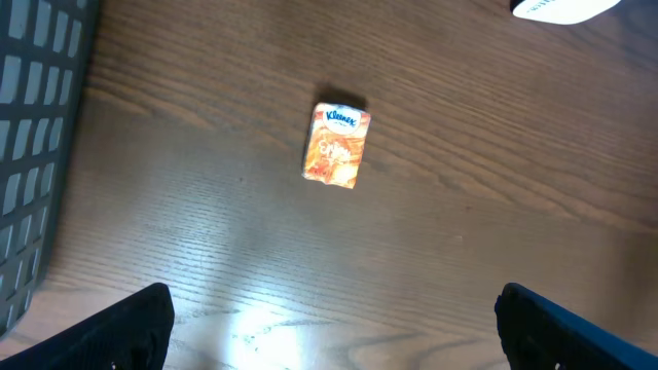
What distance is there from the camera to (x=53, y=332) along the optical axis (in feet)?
1.062

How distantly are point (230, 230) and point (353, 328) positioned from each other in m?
0.181

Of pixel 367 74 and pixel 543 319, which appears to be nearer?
pixel 543 319

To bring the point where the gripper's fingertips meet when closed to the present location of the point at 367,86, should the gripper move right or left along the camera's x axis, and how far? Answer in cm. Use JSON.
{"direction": "right", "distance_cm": 3.7}

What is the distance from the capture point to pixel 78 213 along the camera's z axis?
1.014ft

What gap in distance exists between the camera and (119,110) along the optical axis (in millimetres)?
301

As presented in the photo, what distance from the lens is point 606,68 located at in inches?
15.41

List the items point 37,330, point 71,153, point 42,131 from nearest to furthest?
point 42,131, point 71,153, point 37,330

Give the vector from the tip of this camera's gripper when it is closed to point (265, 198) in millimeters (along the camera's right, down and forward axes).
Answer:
(-67, -21, 246)

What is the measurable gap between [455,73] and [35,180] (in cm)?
38.3

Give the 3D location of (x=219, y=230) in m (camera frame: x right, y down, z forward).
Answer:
(-0.114, 0.045, 0.338)

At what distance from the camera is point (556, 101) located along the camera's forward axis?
0.386 m

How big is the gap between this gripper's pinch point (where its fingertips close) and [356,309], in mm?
310

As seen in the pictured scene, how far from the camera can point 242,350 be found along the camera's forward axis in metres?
0.366

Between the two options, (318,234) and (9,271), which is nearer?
(9,271)

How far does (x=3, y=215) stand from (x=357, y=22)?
1.035 feet

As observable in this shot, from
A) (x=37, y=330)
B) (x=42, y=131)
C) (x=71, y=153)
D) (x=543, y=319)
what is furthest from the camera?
(x=37, y=330)

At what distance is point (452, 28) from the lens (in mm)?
347

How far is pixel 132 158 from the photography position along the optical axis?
0.310 m

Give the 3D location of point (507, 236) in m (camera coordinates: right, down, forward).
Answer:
(0.214, 0.062, 0.406)

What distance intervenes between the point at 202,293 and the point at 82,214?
13.5 centimetres

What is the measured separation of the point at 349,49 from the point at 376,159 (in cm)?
11.5

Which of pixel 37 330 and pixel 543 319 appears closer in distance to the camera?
pixel 543 319

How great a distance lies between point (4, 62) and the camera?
173 millimetres

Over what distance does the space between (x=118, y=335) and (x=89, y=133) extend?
292 mm

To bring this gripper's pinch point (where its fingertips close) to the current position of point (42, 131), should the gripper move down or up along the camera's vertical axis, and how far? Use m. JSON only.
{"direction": "up", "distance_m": 0.072}

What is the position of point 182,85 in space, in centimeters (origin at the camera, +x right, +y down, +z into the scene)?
(-13.8, -9.3, 30.7)
